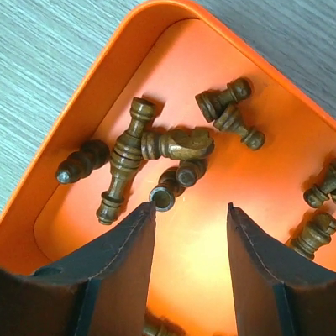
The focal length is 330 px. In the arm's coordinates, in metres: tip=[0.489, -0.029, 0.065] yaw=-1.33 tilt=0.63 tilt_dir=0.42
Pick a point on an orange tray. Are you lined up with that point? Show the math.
Orange tray: at (72, 139)
Spot straight below the gripper: (201, 183)
Gap right in the picture ≈ -0.063 m
Gap up in the picture ≈ 0.028 m
Picture right, in the arm's axes = (cos(yaw), sin(yaw)) = (cos(-1.33), sin(-1.33)) = (0.238, -0.971)
Picture up, in the arm's axes = (-sin(yaw), cos(yaw)) = (0.971, 0.238)
Move = gap right × picture right + gap up × picture up = -0.063 × (0.238, -0.971) + 0.028 × (0.971, 0.238) = (0.012, 0.068) m
Goal = tip + move = (0.489, -0.029) + (0.012, 0.068) = (0.501, 0.039) m
Distance to move = √(0.012² + 0.068²) = 0.069 m
Lined up (within 0.02 m)? 0.069 ≥ 0.02, so no
